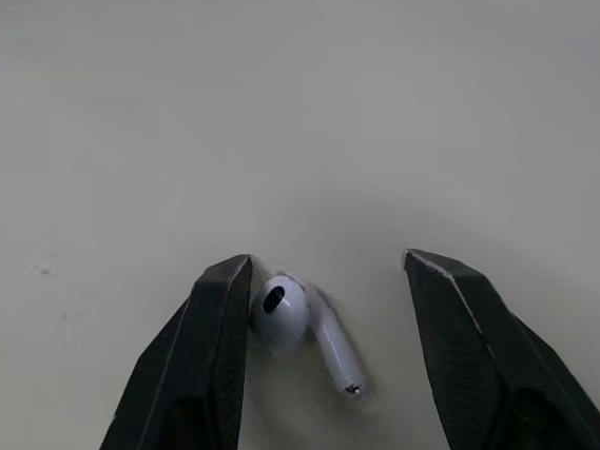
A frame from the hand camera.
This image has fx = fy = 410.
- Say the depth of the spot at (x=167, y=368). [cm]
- 6.4 cm.
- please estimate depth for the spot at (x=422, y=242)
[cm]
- 10.5 cm.
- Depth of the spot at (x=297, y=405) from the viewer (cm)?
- 9.3 cm.
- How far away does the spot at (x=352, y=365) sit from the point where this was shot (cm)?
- 9.4 cm.
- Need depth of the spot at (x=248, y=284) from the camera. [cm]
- 9.8 cm.
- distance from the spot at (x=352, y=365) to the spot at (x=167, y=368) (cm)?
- 4.5 cm.
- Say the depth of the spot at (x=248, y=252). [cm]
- 10.5 cm.
